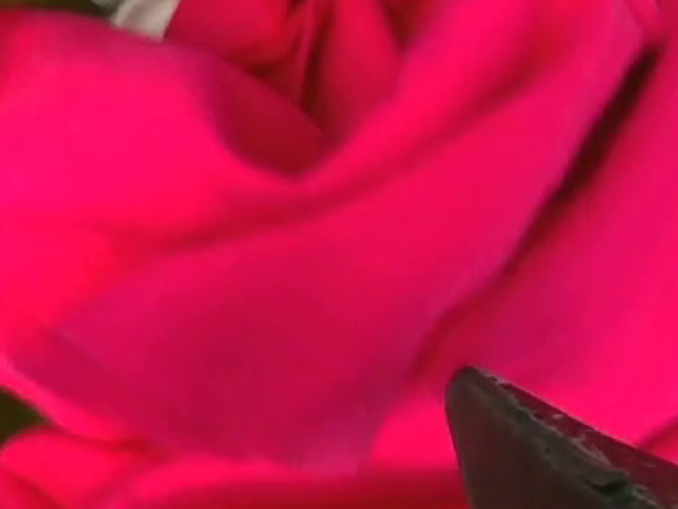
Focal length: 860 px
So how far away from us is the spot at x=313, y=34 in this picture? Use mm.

201 millimeters

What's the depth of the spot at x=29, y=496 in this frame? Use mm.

198 millimeters

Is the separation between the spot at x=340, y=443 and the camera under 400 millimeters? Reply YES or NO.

YES

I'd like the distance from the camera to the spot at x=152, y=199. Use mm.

174 millimeters

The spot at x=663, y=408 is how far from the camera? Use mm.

183 millimeters

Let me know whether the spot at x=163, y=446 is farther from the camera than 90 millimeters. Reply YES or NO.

YES

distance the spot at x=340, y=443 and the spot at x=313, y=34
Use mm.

93 millimeters

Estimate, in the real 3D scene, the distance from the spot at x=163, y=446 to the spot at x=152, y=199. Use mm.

53 millimeters

